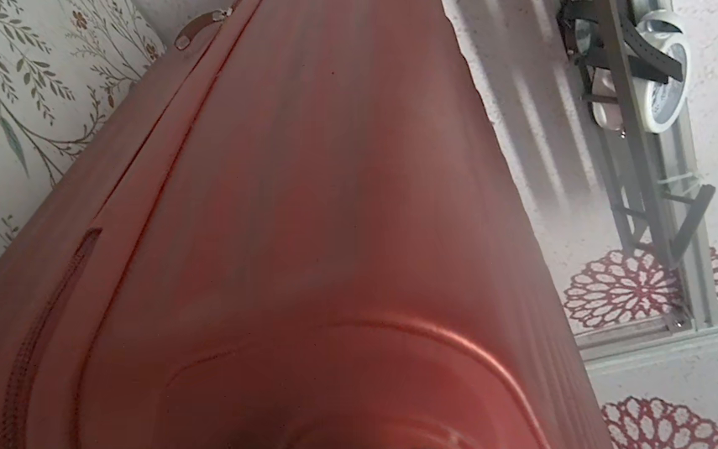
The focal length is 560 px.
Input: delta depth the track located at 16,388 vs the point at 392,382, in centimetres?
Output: Approximately 4.3 centimetres.
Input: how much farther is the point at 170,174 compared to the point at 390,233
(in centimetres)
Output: Approximately 9.5 centimetres.
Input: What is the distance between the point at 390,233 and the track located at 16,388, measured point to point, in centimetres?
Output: Approximately 12.4 centimetres.
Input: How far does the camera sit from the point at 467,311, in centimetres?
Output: Approximately 13.2 centimetres.
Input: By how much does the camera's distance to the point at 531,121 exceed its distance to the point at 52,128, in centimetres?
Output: Approximately 32.0 centimetres.
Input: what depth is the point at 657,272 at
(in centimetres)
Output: Approximately 84.4 centimetres.
